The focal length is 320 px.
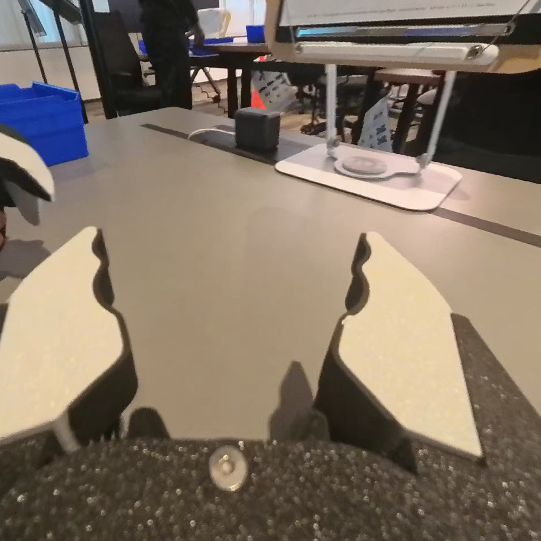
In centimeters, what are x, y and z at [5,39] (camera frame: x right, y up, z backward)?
(-342.6, 299.1, -346.6)

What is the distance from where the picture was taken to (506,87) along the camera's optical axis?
3.046 ft

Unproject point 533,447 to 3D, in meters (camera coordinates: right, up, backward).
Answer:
(0.045, -0.031, -0.065)

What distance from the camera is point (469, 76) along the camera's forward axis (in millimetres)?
962

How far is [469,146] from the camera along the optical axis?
107.2 cm

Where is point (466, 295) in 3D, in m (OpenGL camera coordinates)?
(0.153, -0.018, -0.280)

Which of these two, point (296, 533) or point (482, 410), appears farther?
point (482, 410)

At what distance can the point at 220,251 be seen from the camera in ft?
1.015

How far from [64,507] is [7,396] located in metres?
0.028

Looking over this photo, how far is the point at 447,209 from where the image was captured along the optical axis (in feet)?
1.306

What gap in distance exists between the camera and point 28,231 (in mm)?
319

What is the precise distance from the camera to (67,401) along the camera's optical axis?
59 millimetres

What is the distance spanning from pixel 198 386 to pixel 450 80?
1.354 feet

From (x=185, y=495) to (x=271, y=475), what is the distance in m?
0.013

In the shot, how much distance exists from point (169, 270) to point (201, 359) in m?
0.103

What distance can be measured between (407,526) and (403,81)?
65.53 inches

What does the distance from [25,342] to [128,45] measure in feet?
10.300

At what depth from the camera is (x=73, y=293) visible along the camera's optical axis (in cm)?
8.1

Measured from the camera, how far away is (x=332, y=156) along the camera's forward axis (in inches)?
20.51
